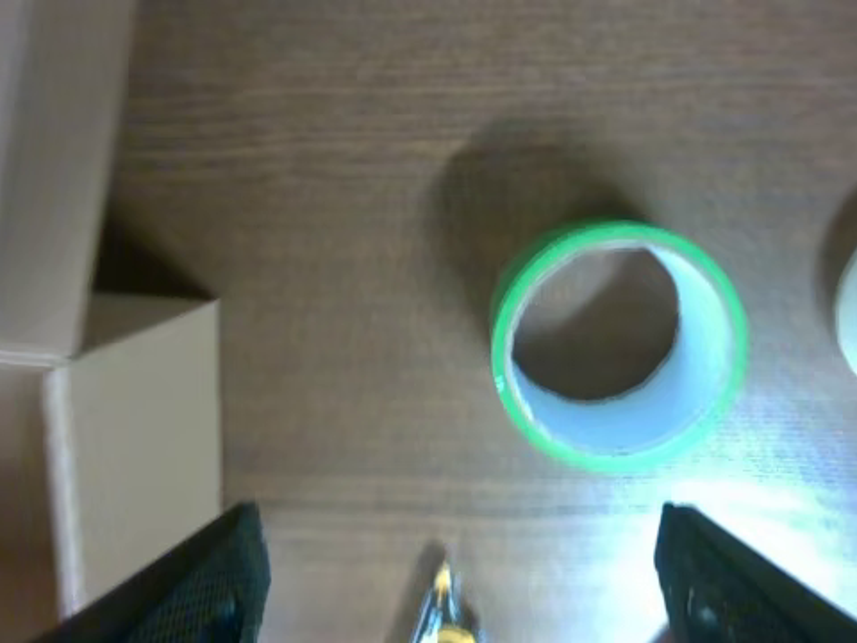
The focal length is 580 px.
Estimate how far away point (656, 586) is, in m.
0.282
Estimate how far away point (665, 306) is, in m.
0.251
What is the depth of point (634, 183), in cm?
24.0
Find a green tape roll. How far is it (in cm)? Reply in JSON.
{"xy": [616, 434], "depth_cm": 22.8}
